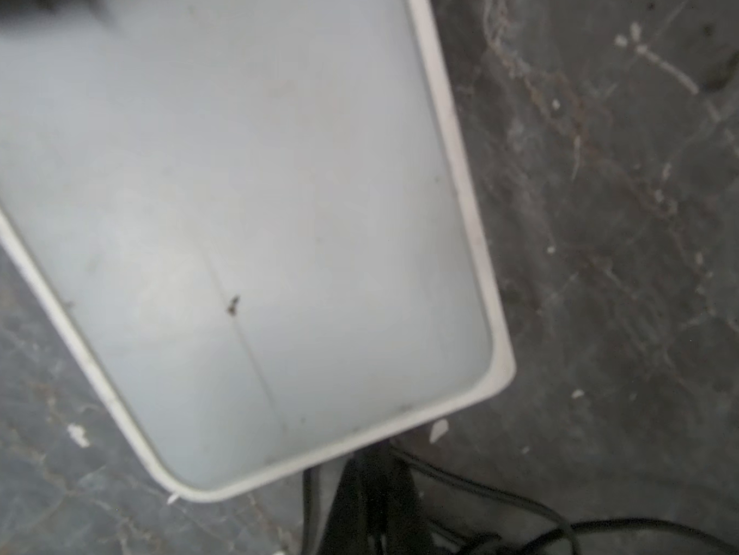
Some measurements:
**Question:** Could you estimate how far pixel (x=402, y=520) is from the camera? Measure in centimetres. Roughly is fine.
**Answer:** 7

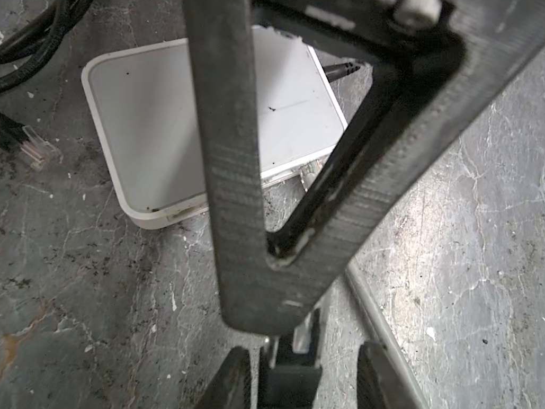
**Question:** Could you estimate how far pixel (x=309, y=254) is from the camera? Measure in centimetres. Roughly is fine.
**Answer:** 7

